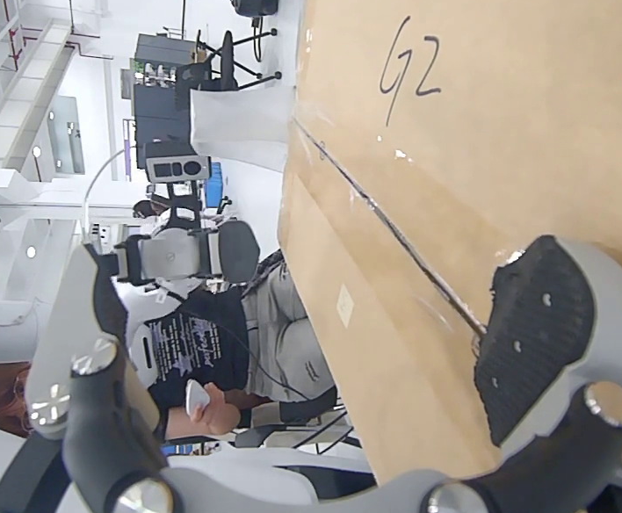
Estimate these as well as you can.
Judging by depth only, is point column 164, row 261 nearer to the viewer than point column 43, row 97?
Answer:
Yes
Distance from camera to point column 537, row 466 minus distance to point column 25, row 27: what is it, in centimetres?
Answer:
-574.6 centimeters
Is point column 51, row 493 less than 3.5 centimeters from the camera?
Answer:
No
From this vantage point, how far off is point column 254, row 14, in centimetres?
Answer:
313.9 centimeters
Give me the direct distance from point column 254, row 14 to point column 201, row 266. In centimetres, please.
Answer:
332.9 centimeters
